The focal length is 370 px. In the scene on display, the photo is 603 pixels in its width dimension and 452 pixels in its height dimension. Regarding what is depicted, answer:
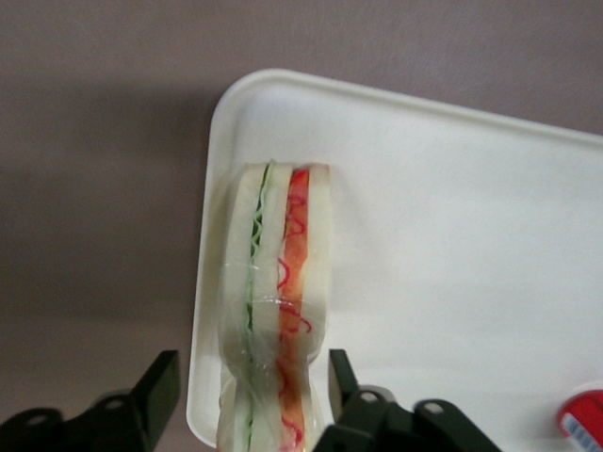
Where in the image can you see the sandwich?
(278, 273)

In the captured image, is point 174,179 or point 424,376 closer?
point 174,179

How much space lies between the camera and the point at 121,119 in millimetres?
197

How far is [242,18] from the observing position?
18.0 centimetres

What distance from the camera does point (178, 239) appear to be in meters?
0.223

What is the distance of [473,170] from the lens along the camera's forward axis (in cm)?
20.5

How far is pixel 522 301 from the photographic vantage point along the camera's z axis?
0.771 feet

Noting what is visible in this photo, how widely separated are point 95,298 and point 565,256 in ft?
0.984

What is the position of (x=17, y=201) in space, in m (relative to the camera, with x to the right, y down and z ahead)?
(-0.169, -0.017, 0.215)

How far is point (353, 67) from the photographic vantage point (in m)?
0.187

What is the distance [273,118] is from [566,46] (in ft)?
0.499

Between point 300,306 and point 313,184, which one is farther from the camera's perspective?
point 313,184

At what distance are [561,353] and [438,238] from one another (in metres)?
0.128

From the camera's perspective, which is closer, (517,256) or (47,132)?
(47,132)

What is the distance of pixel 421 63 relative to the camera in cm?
18.6

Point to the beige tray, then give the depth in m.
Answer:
(452, 236), 0.219 m

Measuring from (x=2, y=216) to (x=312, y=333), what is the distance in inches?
7.92

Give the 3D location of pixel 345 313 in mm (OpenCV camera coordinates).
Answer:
(27, 54, 239)

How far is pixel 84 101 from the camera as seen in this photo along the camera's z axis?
7.64 inches
